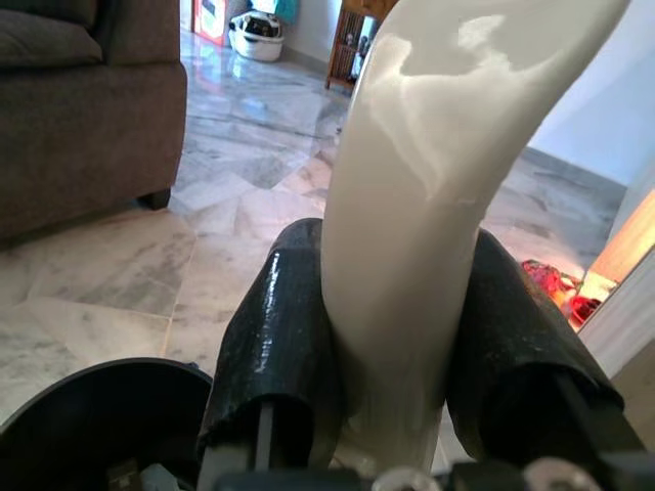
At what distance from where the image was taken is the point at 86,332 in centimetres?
91.4

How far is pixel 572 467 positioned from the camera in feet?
0.24

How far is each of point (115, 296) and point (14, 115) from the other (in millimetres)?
438

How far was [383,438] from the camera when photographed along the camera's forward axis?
70 millimetres

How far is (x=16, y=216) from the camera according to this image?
36.78 inches

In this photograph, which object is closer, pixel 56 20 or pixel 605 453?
pixel 605 453

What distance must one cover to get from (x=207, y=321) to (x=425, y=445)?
993 millimetres

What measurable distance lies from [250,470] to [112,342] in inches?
38.28

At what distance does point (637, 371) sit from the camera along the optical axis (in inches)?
22.60

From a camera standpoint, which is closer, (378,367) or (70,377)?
(378,367)

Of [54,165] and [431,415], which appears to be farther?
[54,165]

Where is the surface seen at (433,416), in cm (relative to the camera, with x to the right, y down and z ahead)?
(1.8, 3.0, 7.1)

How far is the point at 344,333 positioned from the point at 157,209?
135.8cm

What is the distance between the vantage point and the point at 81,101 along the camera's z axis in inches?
35.22

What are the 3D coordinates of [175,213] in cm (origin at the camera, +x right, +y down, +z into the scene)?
(-48.3, -8.5, 131.2)

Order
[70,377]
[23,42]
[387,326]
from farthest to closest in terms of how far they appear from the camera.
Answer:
[23,42] → [70,377] → [387,326]

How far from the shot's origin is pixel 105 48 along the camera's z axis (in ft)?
2.97

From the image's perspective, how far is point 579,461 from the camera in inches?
2.87

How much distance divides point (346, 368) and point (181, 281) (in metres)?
1.10

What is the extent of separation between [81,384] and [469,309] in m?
0.61

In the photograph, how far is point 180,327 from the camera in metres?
0.97

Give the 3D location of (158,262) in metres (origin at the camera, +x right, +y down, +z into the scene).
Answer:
(-0.462, 0.061, 1.126)

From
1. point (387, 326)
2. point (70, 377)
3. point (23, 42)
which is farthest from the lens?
point (23, 42)
